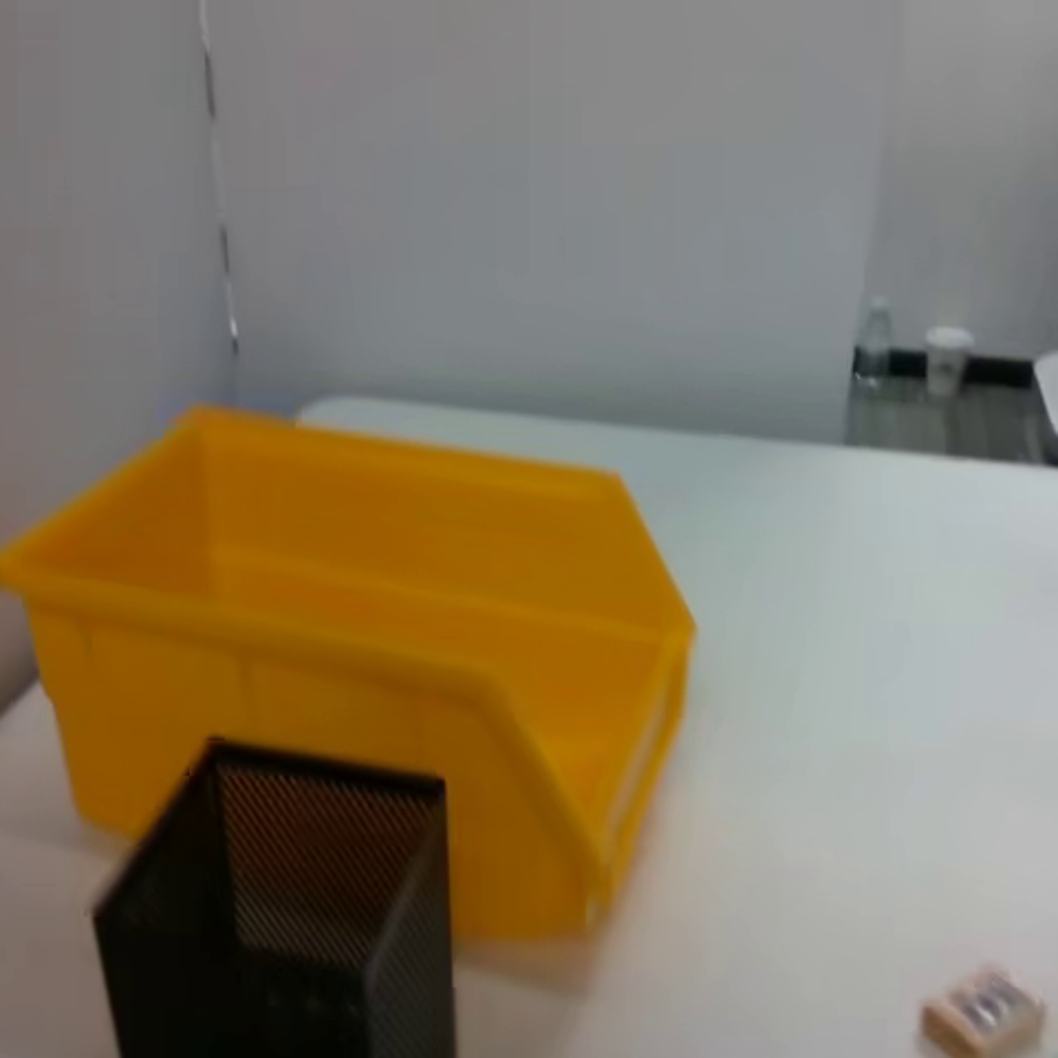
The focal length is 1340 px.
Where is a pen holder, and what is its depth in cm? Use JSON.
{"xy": [285, 913], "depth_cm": 40.5}
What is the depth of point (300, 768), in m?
0.378
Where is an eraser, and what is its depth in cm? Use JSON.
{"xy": [988, 1012], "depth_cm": 41.4}
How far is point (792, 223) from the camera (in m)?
0.794
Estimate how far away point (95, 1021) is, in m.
0.437
